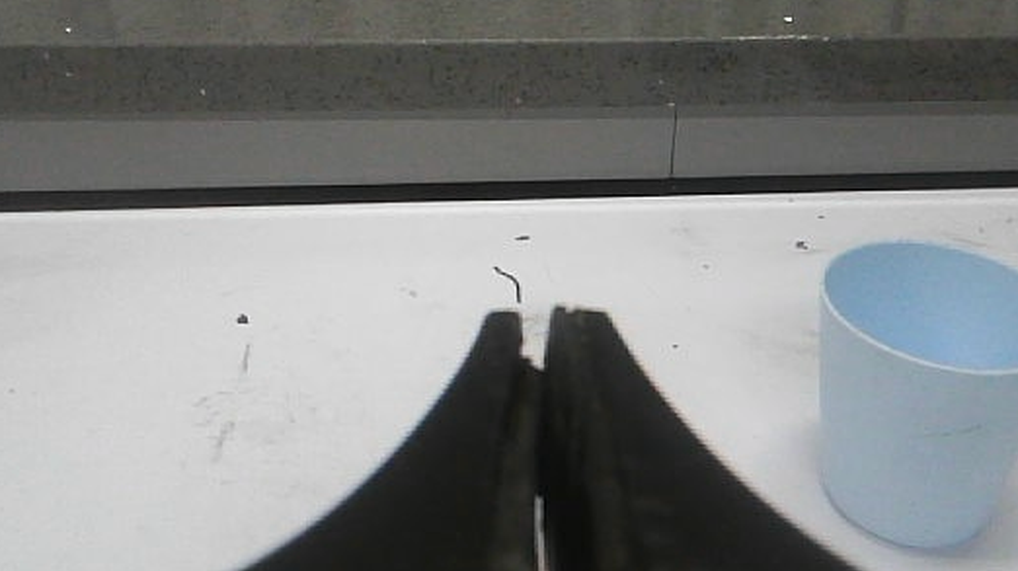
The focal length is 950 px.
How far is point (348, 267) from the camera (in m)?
0.483
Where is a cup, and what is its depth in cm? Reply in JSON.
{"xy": [940, 390], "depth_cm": 28.3}
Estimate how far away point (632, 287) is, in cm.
46.8
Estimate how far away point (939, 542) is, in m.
0.324
